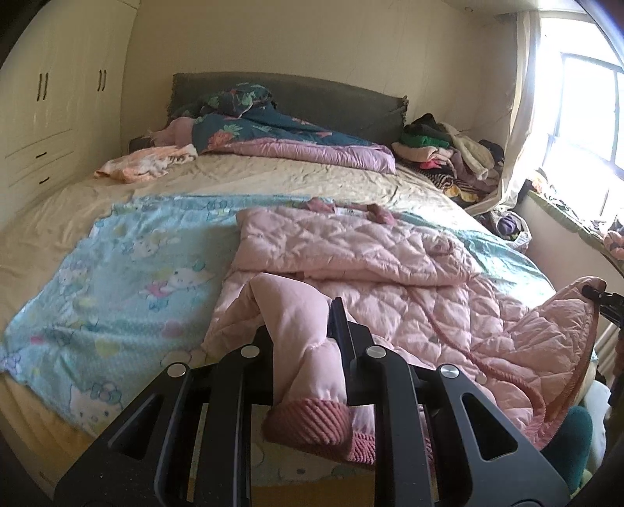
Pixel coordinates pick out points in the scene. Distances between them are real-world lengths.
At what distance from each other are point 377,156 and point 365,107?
2.833ft

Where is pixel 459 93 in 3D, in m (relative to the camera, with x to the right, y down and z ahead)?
(1.637, -1.714, 1.871)

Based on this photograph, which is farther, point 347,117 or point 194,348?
point 347,117

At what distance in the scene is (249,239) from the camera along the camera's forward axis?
36.9cm

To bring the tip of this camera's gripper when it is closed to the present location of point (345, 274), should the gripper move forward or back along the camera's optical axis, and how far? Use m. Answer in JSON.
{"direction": "forward", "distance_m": 0.232}

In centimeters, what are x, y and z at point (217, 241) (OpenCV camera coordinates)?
(-18.4, -1.2, 44.7)

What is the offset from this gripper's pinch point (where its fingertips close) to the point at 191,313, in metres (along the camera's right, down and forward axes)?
(-0.159, 0.052, 0.152)

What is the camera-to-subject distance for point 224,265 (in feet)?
1.27

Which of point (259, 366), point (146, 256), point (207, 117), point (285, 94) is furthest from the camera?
point (285, 94)

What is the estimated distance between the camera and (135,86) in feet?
4.99

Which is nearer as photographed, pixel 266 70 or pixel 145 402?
pixel 145 402

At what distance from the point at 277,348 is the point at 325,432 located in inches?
1.28

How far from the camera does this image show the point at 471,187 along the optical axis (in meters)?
1.62

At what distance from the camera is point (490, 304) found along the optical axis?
1.131 feet

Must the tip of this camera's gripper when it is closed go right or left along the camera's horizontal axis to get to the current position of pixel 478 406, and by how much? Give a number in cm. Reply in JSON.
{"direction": "right", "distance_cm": 4.6}

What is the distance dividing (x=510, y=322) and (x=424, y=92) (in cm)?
249.7

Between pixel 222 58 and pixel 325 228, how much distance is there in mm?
2234

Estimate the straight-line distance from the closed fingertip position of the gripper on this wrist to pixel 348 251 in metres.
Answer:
0.24

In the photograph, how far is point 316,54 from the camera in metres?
1.68

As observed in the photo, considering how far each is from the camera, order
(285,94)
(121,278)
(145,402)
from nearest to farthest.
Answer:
(145,402), (121,278), (285,94)

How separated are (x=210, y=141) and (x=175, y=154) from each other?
0.841 feet

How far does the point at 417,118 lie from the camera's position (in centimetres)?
199.3

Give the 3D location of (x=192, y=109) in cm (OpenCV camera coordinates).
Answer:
(-81.7, -95.3, 130.3)

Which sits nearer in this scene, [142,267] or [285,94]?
[142,267]

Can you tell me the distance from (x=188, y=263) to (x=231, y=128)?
107.9 centimetres

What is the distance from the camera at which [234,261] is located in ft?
1.15

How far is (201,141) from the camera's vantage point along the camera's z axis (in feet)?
3.78
